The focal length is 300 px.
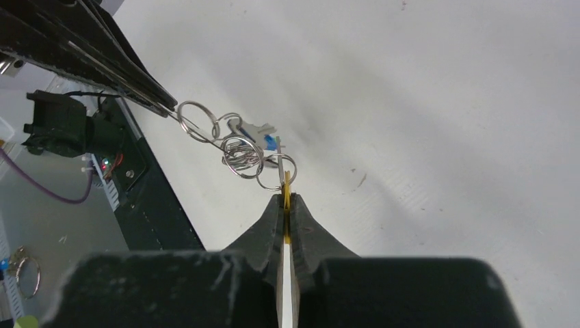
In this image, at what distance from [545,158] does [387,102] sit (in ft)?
0.516

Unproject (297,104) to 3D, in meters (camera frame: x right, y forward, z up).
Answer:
(0.009, 0.393, 0.082)

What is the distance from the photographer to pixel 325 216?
0.354 meters

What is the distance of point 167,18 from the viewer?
0.539 metres

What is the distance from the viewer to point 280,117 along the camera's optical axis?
1.317 feet

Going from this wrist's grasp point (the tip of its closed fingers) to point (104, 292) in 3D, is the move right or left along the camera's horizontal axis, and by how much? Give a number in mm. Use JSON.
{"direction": "left", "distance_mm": 18}

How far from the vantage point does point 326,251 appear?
0.256ft

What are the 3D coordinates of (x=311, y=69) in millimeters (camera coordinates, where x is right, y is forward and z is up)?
(28, 391, 129)

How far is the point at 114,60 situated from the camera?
168mm

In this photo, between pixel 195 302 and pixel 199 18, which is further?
pixel 199 18

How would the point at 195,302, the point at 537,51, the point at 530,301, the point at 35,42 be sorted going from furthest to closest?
1. the point at 537,51
2. the point at 530,301
3. the point at 35,42
4. the point at 195,302

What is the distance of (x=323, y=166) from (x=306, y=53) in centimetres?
15.7

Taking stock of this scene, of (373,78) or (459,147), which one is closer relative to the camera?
(459,147)

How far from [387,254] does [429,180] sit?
0.091 metres

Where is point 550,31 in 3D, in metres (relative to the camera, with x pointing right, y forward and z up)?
(0.251, 0.282, 0.131)

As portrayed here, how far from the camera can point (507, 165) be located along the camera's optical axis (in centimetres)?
28.2

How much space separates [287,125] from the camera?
39.5 cm

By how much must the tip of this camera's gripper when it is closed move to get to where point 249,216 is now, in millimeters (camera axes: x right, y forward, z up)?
(-53, 250, -50)

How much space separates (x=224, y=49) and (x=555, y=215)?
45.8 centimetres

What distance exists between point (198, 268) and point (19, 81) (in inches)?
36.01

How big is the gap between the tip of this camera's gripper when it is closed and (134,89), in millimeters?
119

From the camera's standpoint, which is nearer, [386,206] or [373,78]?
[386,206]

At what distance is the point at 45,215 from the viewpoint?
2.065 feet

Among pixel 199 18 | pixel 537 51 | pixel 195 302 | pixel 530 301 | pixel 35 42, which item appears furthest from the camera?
pixel 199 18

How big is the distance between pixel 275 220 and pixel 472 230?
0.262 meters

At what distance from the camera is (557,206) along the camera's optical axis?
262 mm

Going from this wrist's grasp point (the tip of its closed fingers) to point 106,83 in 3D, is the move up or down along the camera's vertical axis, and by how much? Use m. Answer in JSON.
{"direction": "up", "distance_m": 0.067}
